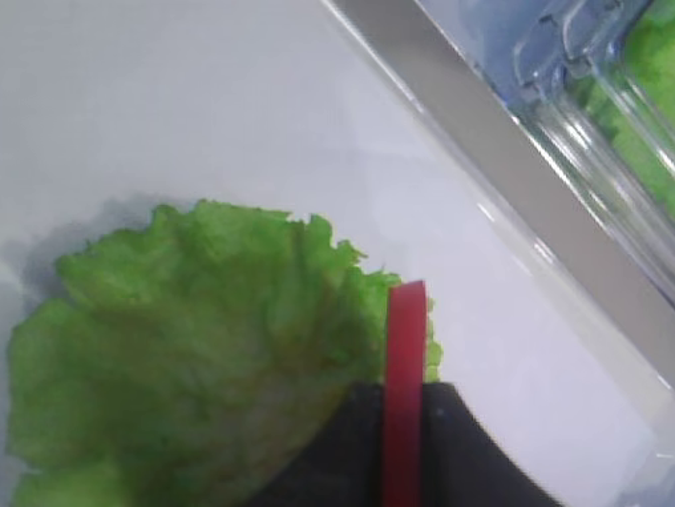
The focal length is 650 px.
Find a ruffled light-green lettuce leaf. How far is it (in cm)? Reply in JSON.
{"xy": [177, 386], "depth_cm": 14.5}
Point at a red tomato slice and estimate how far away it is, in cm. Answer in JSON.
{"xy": [407, 346], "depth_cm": 12.1}
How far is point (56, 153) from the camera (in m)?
0.17
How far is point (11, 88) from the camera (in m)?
0.17
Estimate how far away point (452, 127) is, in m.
0.23
